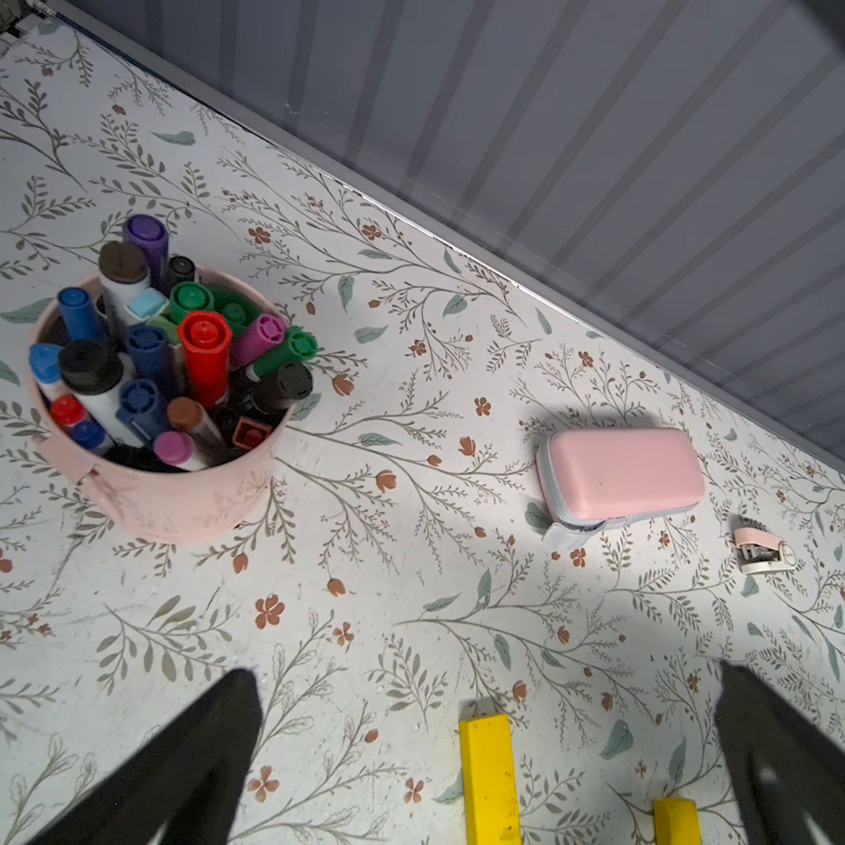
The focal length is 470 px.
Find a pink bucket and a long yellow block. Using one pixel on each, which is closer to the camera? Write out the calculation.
Pink bucket: pixel (163, 505), depth ≈ 19.9 cm
Long yellow block: pixel (487, 743), depth ≈ 28.5 cm
Depths: 19.9 < 28.5
Closer: pink bucket
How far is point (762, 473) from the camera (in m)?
0.56
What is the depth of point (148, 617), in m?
0.24
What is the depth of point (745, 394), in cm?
62.4
